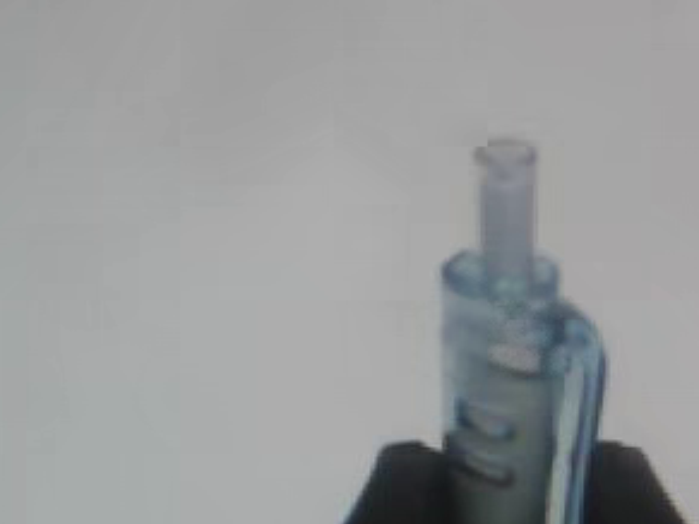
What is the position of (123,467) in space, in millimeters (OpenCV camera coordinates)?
(-53, 49, 293)

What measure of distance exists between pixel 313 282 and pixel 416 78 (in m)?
0.068

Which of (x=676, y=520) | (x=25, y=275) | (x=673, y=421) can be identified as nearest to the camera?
(x=676, y=520)

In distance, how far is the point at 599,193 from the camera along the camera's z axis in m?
0.315

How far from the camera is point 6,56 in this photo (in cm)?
34.1

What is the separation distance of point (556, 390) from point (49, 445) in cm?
21.3

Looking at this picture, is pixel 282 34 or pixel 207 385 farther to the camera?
pixel 282 34

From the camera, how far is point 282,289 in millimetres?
309

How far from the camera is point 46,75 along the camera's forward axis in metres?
0.338

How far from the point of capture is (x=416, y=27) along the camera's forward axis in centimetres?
33.9

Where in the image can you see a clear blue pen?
[512,409]

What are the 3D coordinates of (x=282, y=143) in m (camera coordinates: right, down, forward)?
(-0.018, -0.033, 0.326)

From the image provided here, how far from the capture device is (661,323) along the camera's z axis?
29.9 cm

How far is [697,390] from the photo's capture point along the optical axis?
0.957 ft

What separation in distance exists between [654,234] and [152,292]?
0.433 feet

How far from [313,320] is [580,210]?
77 mm

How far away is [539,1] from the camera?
0.340 meters

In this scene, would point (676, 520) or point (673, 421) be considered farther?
point (673, 421)
